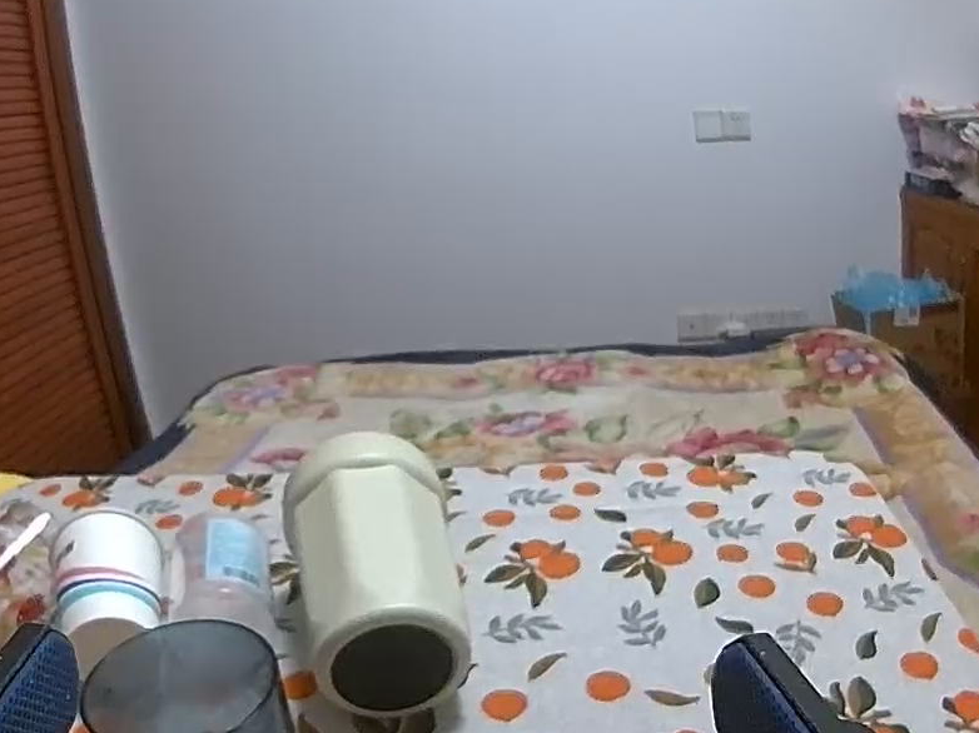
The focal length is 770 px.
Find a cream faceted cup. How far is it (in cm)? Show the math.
Location: (376, 578)
Endpoints: (297, 590), (459, 564)
Apparent size = sqrt((459 - 297)^2 + (590 - 564)^2) = 164 px
Physical size: about 7.5 cm
Depth = focal length * physical size / apparent size = 770 * 7.5 / 164 = 35.2 cm
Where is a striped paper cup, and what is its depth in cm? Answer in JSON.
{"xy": [107, 572], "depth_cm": 37.6}
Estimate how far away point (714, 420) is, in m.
1.209
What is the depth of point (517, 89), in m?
2.086
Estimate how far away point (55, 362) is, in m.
1.317
